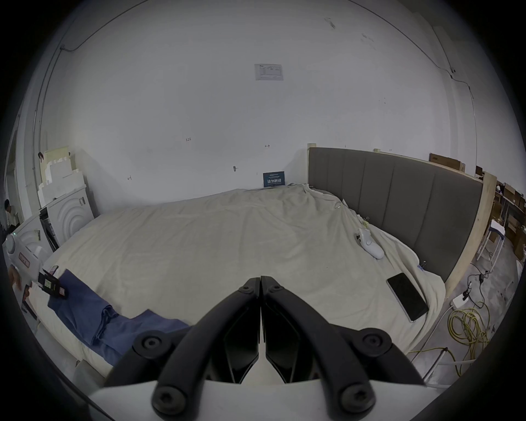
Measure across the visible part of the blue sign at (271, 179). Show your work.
Physical size ~ 17.7 cm
Edge pixels: (263, 180), (284, 178)
Size in the image = sqrt((284 - 263)**2 + (180 - 178)**2) = 21 px
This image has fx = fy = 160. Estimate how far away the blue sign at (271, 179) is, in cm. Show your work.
Distance = focal length * physical size / size in the image = 160 * 17.7 / 21 = 134.9 cm
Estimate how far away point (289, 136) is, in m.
1.139
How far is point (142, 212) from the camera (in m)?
0.908
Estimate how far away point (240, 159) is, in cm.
115.4
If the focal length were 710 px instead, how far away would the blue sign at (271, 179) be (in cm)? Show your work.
Distance = focal length * physical size / size in the image = 710 * 17.7 / 21 = 598.4 cm
